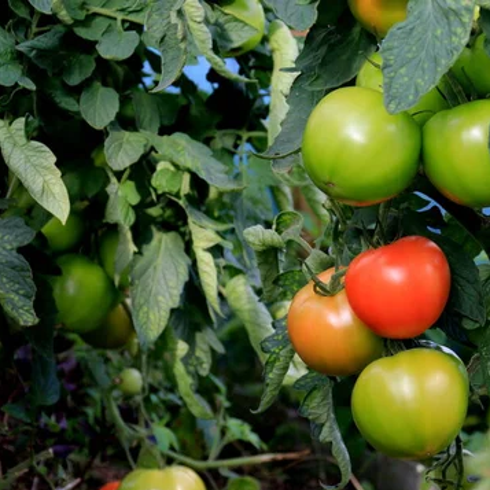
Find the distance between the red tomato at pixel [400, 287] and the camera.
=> approximately 0.906 m
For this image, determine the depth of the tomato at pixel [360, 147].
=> approximately 0.876 m
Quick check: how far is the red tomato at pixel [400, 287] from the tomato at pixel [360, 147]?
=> approximately 0.096 m
